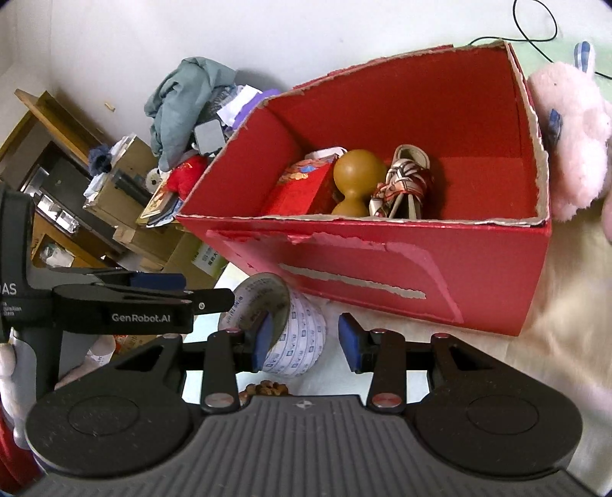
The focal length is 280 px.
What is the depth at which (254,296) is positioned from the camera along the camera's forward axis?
25.3 centimetres

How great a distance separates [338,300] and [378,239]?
0.447 ft

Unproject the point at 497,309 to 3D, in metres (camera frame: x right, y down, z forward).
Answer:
(0.111, 0.036, 0.135)

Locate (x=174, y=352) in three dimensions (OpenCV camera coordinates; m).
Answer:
(-0.038, 0.031, 0.074)

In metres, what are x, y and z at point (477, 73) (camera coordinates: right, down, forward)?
(0.149, -0.150, 0.179)

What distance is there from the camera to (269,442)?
0.044m

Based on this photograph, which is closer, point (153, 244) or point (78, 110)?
point (153, 244)

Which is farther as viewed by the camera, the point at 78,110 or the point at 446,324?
the point at 78,110

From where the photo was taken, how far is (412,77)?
8.56 inches

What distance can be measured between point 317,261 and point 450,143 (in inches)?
8.12

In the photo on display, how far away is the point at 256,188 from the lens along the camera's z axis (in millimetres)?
335

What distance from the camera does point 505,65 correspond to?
15.5 centimetres

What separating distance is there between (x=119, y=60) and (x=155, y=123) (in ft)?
2.277

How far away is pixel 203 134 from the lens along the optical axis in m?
0.607

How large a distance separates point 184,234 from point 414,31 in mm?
1223

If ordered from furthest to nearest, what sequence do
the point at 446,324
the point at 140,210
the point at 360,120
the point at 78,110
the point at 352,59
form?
the point at 78,110, the point at 140,210, the point at 352,59, the point at 360,120, the point at 446,324

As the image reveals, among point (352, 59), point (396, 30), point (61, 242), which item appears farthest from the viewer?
point (61, 242)

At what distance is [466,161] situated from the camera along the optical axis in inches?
10.41

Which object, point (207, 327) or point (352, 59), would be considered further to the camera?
point (352, 59)

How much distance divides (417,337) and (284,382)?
12.8 cm

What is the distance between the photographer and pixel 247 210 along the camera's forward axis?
1.075 ft

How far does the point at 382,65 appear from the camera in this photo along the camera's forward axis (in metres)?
0.219

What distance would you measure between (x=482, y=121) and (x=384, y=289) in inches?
7.73
